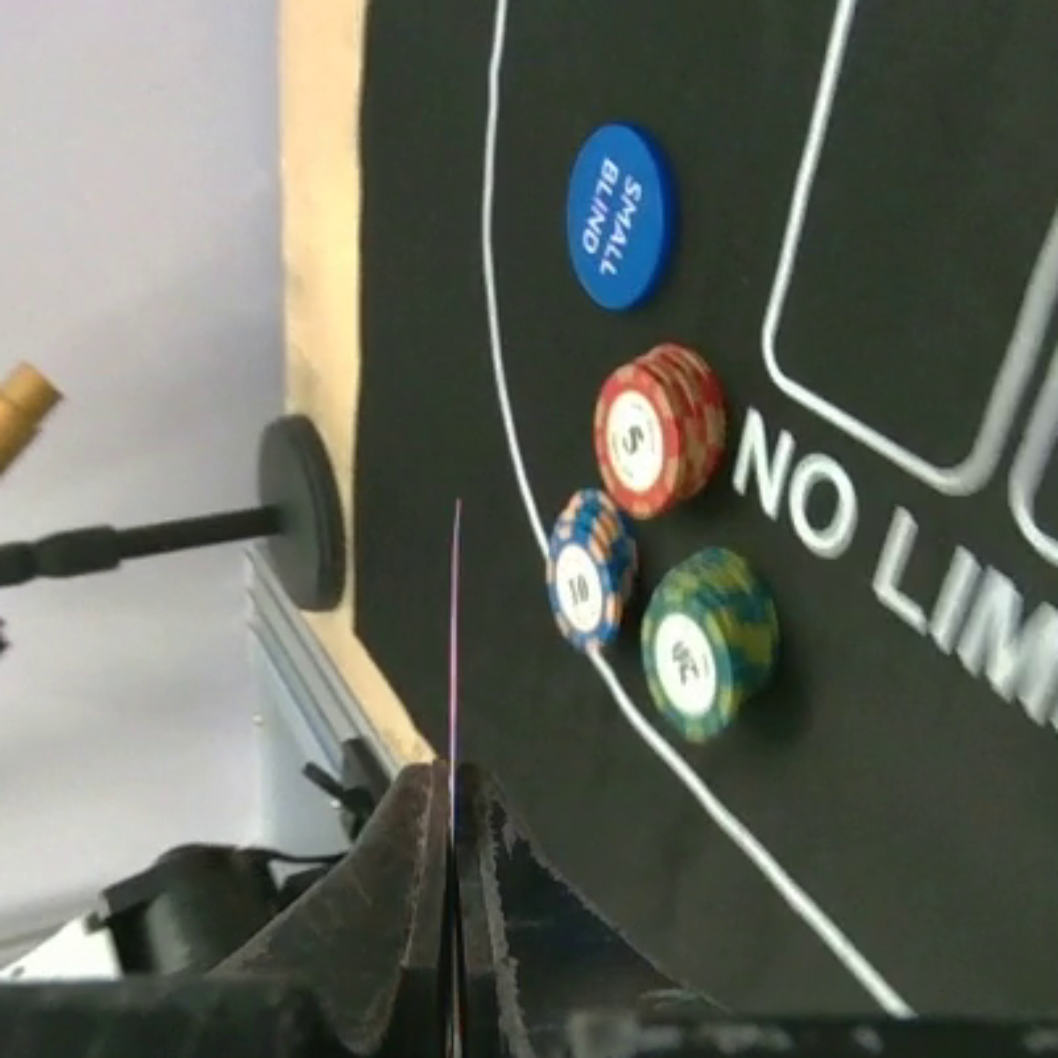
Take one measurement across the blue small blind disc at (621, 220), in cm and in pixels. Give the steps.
Actual size: about 4.8 cm
Edges: (621, 122), (621, 310)
Size in the image = 310 - 122 = 188 px
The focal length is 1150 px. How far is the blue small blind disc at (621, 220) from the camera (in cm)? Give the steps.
Distance = focal length * actual size / size in the image = 1150 * 4.8 / 188 = 29.4 cm
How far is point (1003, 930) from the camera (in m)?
0.246
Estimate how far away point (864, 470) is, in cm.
25.6
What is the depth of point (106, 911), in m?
0.520
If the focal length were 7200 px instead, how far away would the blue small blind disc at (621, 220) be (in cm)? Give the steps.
Distance = focal length * actual size / size in the image = 7200 * 4.8 / 188 = 183.8 cm
